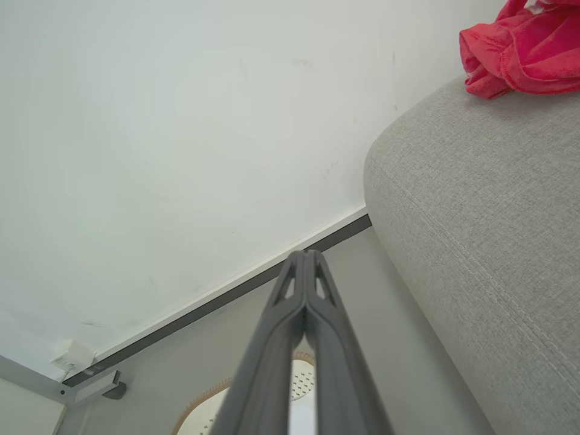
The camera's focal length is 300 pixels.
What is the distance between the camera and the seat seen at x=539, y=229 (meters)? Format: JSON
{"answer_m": 0.185}
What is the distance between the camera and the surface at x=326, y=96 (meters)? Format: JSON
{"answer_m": 0.631}
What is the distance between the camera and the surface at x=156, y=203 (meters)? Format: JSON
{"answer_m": 0.720}
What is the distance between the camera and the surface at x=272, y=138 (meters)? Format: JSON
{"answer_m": 0.666}
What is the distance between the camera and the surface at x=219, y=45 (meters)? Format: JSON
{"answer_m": 0.571}
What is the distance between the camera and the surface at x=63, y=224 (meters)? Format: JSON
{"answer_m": 0.724}
